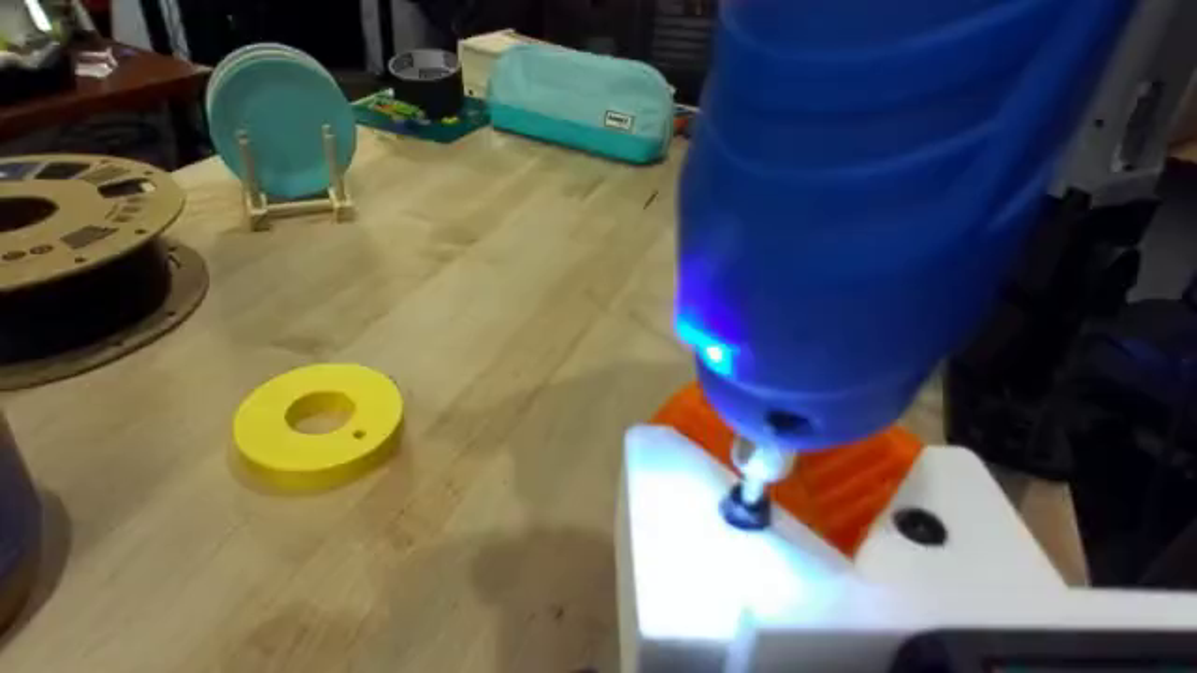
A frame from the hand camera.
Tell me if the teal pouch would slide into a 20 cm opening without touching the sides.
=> yes
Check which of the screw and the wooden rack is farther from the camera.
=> the wooden rack
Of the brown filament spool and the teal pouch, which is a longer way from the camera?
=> the teal pouch
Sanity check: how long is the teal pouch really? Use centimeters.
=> 22.4 cm
